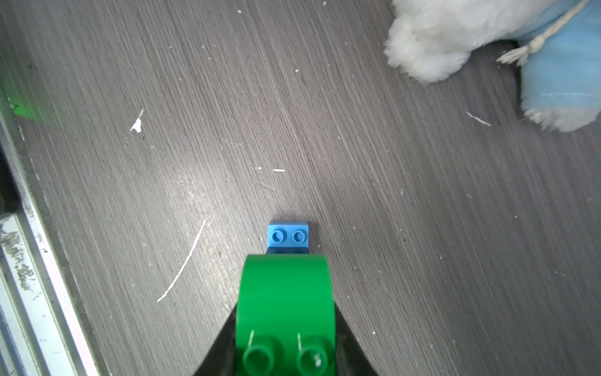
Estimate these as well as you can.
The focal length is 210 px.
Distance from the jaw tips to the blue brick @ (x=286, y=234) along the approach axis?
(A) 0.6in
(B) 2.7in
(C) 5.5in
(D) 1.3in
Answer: (B)
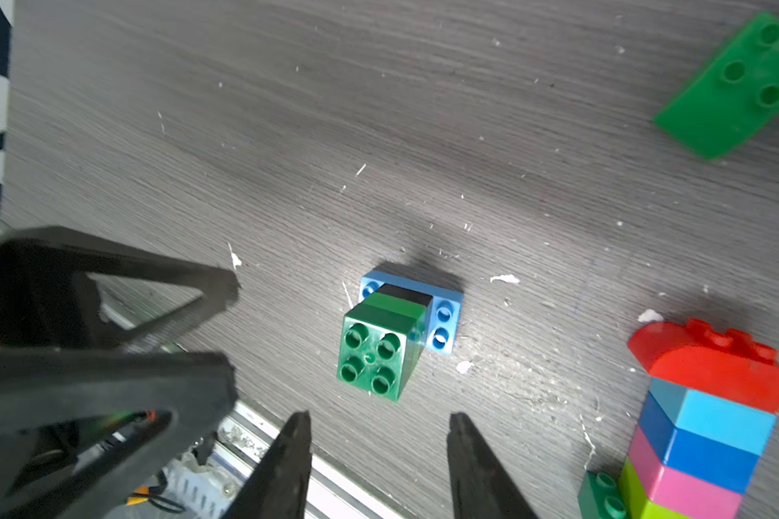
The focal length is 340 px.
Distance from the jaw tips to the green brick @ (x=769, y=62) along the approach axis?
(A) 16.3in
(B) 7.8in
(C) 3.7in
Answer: (C)
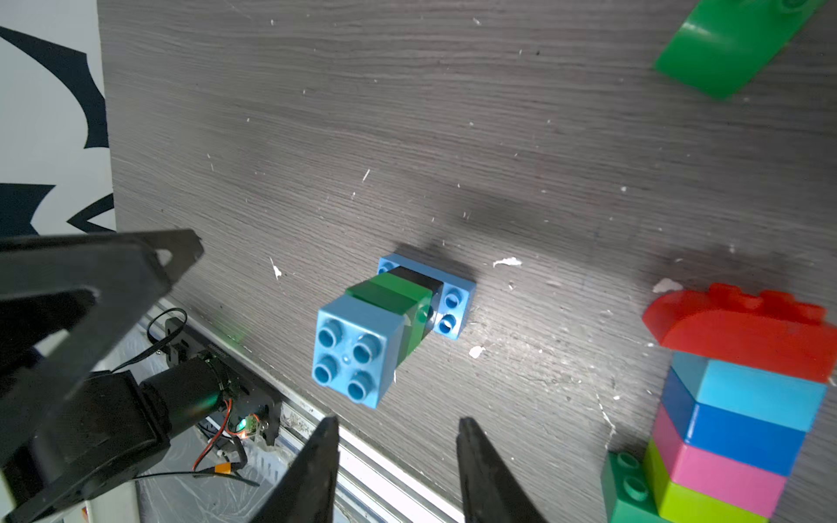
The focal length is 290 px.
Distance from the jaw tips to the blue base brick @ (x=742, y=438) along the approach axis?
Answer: 0.5in.
